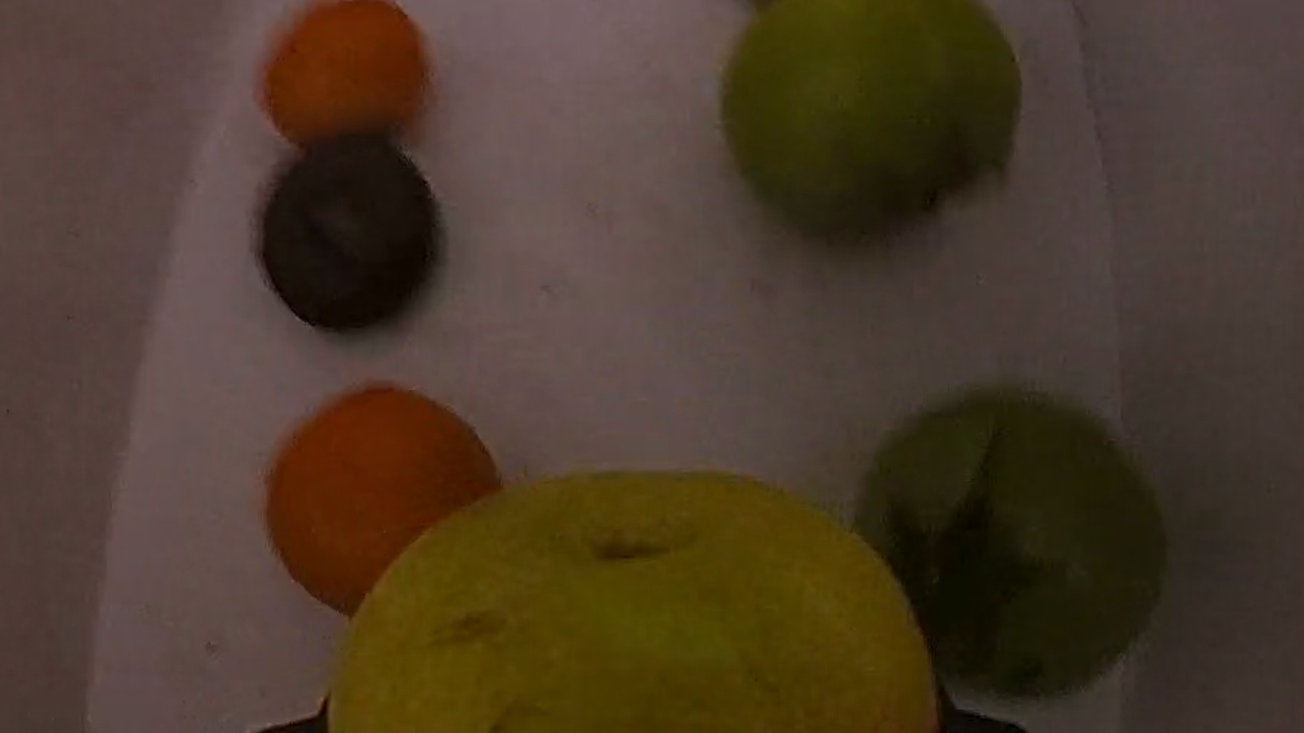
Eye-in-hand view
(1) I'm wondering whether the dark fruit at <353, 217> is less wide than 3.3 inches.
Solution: yes
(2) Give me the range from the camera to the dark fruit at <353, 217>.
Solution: 7 inches
